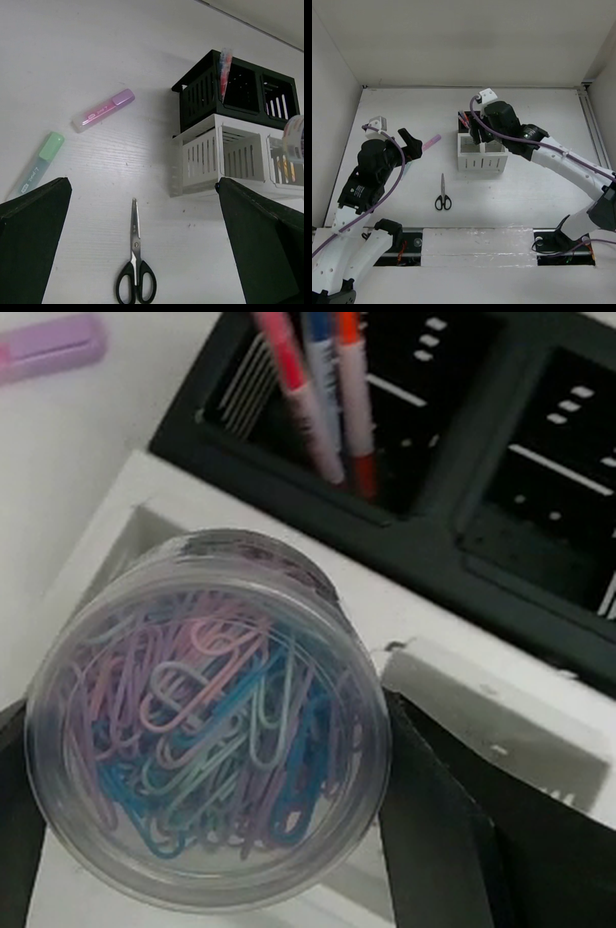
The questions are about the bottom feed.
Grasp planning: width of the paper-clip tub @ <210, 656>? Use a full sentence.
The paper-clip tub @ <210, 656> has a width of 5.8 cm.
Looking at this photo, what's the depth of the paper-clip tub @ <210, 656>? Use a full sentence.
The scene depth at the paper-clip tub @ <210, 656> is 12.4 cm.
